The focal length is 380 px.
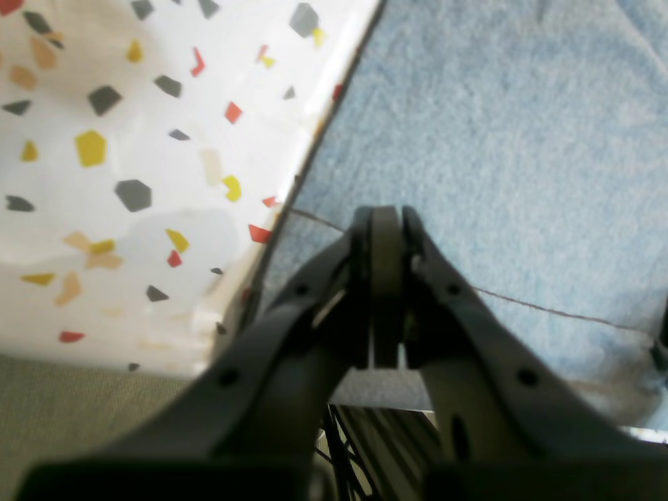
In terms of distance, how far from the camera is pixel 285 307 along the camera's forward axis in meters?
0.085

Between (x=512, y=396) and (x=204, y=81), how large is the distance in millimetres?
175

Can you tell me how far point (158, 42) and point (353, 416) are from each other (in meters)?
0.389

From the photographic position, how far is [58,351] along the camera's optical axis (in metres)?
0.180

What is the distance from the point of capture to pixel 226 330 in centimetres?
20.4

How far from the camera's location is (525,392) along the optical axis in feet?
0.189

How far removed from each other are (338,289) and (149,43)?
5.62 inches

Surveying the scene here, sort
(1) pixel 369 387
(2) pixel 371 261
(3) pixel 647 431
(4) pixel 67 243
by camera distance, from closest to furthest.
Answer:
(2) pixel 371 261, (4) pixel 67 243, (1) pixel 369 387, (3) pixel 647 431

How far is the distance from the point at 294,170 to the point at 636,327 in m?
0.353

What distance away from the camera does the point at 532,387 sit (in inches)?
2.32

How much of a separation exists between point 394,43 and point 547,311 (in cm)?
22.3

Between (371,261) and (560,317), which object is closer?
(371,261)

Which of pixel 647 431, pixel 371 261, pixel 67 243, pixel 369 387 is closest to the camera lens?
pixel 371 261

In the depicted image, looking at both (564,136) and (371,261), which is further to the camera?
(564,136)

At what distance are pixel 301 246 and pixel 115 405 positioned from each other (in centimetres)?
88.3

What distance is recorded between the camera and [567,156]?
0.819ft

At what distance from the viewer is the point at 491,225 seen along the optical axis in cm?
24.3

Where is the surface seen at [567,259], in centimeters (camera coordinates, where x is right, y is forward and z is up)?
(18.2, 27.4, -0.7)

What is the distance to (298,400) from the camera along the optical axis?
0.261 feet

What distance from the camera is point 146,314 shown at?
191 mm

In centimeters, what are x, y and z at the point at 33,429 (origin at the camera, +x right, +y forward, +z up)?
(-61.3, 84.8, -36.9)

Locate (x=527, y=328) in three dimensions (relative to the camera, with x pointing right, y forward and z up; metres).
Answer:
(0.149, 0.273, -0.060)

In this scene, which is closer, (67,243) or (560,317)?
(67,243)
